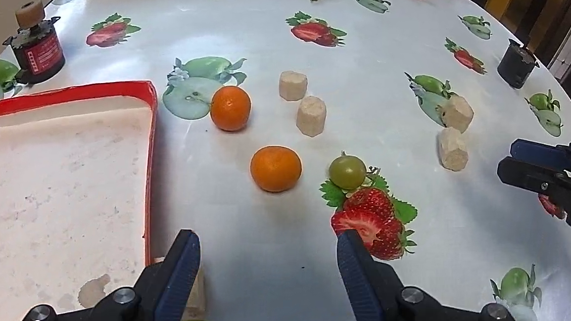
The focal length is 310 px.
Splitting the photo down the middle, which half would be wrong to throw away if the dark jar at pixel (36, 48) is needed, left or right?

left

To slide the dark jar to the nearest side edge of the photo, which way should it move, right or left?

left

